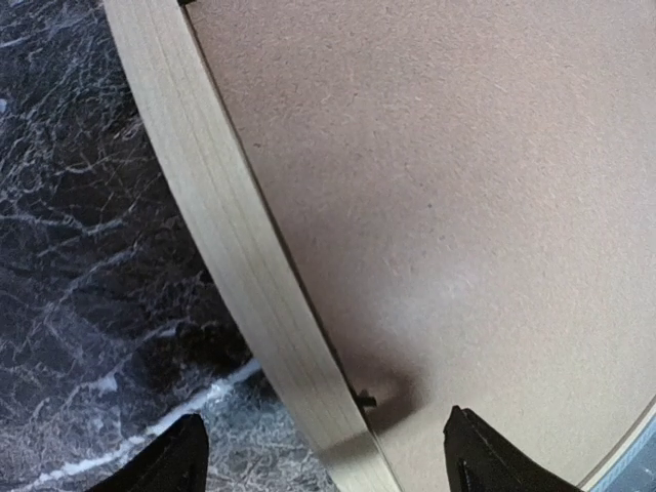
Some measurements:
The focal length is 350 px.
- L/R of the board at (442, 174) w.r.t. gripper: Right.
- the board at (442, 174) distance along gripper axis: 3.3 cm.
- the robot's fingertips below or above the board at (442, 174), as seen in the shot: Below.
